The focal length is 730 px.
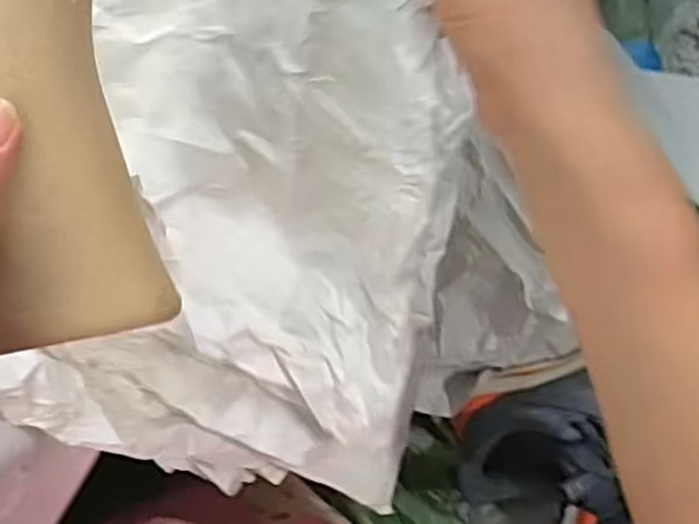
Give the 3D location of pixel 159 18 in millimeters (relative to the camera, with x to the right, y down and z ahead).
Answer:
(-113, -146, 415)

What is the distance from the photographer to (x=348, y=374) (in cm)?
38.6

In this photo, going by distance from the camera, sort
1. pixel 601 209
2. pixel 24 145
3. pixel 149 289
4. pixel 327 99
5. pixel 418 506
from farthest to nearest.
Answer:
pixel 418 506 → pixel 327 99 → pixel 601 209 → pixel 149 289 → pixel 24 145

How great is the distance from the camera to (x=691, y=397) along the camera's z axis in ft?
0.961

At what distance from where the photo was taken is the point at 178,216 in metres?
0.438

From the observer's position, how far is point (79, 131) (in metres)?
0.246

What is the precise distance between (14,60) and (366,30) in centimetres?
15.6

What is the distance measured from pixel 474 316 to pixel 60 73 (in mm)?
533

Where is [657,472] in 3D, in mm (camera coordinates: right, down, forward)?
(110, 77, 312)

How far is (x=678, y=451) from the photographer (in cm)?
30.1

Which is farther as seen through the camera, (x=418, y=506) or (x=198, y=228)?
(x=418, y=506)

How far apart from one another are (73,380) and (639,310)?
0.281 metres

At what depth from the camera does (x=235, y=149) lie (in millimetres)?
421

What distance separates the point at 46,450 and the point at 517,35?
390mm

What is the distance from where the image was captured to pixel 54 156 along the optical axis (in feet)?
0.789

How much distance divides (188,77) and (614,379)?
270mm

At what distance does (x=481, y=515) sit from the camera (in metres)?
0.856

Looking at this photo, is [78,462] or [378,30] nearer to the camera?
[378,30]

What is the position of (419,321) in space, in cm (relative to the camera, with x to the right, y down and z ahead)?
(4.0, 3.6, 48.6)

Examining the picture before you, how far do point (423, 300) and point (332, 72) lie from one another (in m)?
0.185

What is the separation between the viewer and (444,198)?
0.498 meters

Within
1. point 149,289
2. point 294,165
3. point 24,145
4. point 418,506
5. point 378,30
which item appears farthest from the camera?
point 418,506

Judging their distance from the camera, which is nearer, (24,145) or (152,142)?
(24,145)
